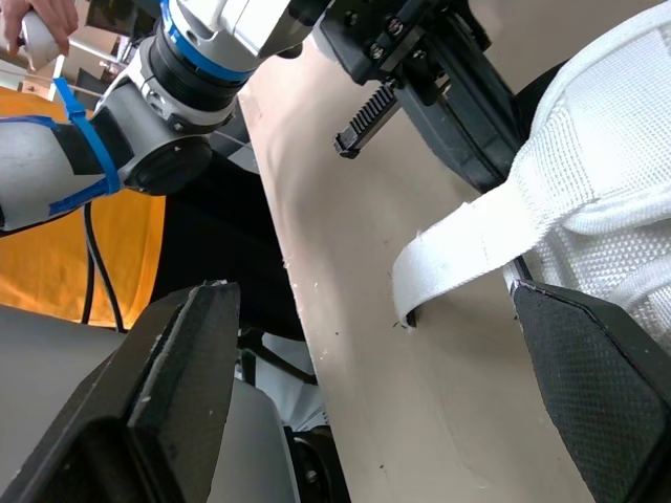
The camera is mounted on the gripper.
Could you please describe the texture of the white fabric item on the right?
The white fabric has a woven, mesh-like texture.
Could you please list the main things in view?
Robot arm, gripper jaws, white fabric item with strap, tabletop, cables, part of a hand
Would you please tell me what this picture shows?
A close-up from a robot's gripper shows a white fabric item with a strap on a beige tabletop, with another robot arm nearby.
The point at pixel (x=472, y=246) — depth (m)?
0.126m, roughly.
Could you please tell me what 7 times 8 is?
56
